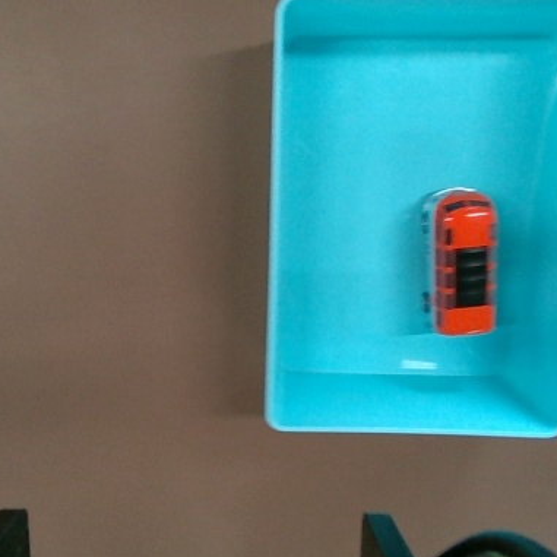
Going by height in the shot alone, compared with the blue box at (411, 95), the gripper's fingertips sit lower.
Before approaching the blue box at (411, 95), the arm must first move 15.8 centimetres to the right and 20.8 centimetres up.
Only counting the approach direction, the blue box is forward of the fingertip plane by 32.8 centimetres.
